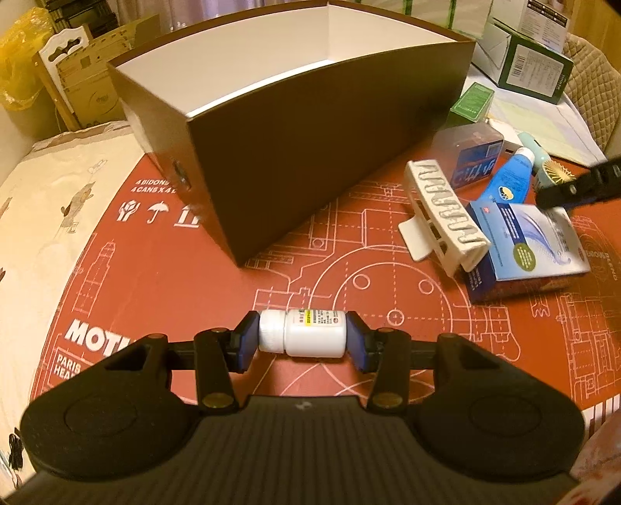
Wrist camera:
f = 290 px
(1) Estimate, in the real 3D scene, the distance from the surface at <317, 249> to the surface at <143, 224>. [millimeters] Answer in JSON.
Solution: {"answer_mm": 154}
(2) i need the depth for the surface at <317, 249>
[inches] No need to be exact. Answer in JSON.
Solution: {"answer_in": 8}
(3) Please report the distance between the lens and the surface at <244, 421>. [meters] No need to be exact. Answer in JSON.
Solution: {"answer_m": 0.05}
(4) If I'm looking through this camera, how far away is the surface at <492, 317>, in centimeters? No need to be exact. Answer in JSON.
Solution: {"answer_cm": 17}
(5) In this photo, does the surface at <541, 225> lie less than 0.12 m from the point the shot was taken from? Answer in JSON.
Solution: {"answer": false}
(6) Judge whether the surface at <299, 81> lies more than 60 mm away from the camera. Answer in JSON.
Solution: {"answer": true}
